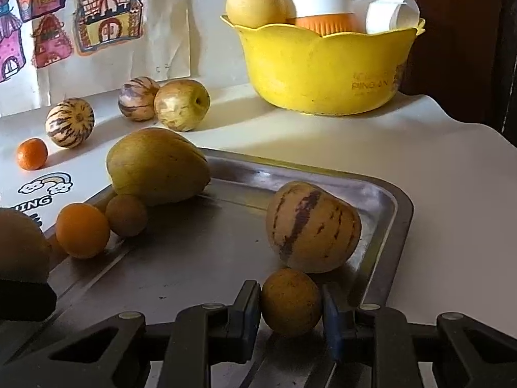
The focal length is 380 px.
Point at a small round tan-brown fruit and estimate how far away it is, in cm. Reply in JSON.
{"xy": [291, 295], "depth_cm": 13.9}
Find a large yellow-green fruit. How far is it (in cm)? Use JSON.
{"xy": [155, 164], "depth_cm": 22.7}
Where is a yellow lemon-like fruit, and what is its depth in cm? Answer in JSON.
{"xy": [254, 3], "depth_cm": 31.9}
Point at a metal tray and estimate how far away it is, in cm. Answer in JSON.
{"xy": [200, 248], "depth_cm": 22.0}
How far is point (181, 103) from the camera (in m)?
0.34
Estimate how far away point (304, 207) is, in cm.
17.6
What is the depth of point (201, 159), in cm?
25.5
